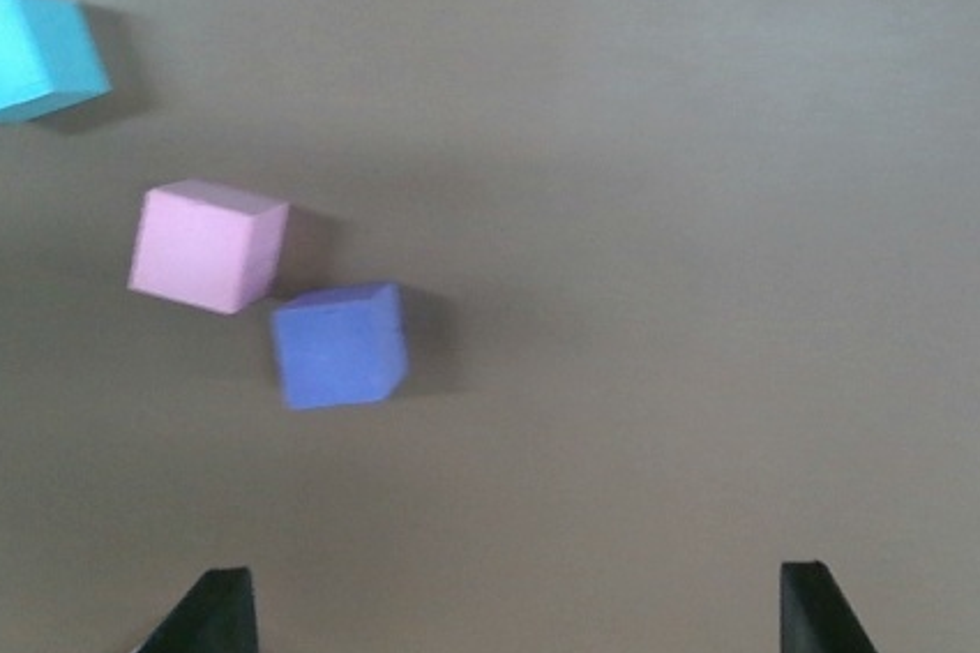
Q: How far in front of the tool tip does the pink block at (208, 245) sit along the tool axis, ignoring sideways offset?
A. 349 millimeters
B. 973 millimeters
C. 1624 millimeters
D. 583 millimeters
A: A. 349 millimeters
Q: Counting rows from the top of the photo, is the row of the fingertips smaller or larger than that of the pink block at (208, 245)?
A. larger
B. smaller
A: A. larger
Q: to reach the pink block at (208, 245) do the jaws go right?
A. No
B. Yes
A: A. No
